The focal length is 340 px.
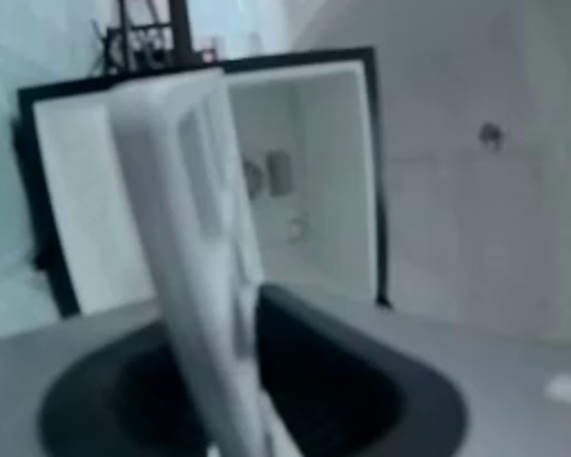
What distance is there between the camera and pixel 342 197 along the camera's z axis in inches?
20.82

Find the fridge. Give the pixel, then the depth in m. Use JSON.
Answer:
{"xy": [304, 177], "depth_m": 0.638}

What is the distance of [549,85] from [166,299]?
219.0 cm

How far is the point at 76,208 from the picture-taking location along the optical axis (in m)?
0.408

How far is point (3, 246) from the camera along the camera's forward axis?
29.8cm

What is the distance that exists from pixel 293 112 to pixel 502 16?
190.2cm

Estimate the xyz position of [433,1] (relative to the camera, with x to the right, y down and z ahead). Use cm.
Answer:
(98.6, -134.1, 170.8)

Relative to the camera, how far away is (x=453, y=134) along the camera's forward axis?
2.260 meters

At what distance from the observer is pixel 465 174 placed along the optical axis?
2316 millimetres

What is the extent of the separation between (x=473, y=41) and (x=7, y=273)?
96.70 inches

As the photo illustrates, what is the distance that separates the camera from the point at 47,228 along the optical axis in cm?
36.2

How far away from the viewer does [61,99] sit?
307 mm

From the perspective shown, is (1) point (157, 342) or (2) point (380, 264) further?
(2) point (380, 264)

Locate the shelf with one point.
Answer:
(195,217)

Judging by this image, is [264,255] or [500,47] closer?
[264,255]

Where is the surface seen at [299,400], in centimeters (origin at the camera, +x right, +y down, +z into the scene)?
(0.5, 5.0, 9.9)

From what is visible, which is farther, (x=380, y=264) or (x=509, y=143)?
(x=509, y=143)

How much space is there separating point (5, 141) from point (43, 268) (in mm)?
168

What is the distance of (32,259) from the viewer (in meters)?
0.357
